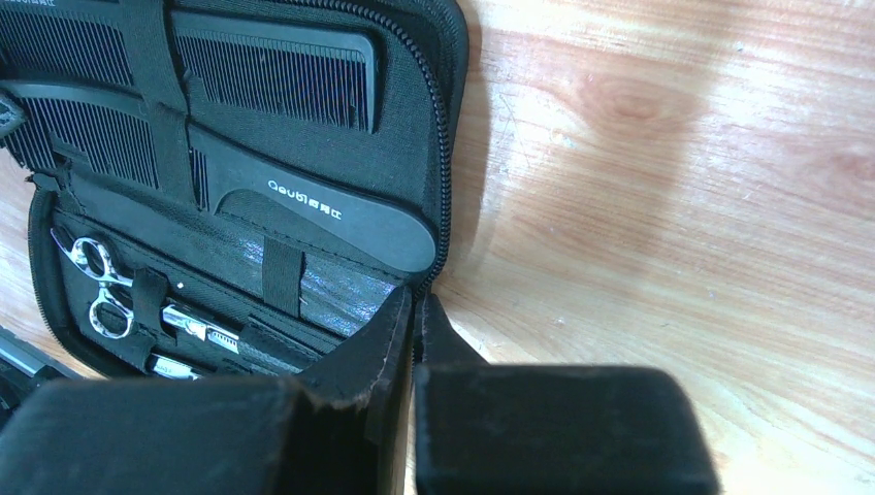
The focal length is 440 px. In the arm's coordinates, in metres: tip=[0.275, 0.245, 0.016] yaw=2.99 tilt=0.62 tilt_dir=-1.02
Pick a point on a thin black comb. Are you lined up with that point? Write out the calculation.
Thin black comb: at (281, 69)
Going straight down, the gripper lands at: (415, 298)
Gap right in the image ≈ -0.037 m
Gap up in the image ≈ 0.072 m
Image right, in the arm's axes = (cos(yaw), sin(yaw)) = (cos(2.99), sin(2.99)) = (-0.989, 0.151)
Image up, in the arm's axes = (-sin(yaw), cos(yaw)) = (-0.151, -0.989)
Move = gap right × image right + gap up × image up = -0.037 × (-0.989, 0.151) + 0.072 × (-0.151, -0.989) = (0.026, -0.077) m
Target = tip + move = (0.275, 0.245) + (0.026, -0.077) = (0.301, 0.168) m
Length of the move = √(0.026² + (-0.077)²) = 0.081 m
Lined up (within 0.02 m)? 0.081 ≥ 0.02, so no
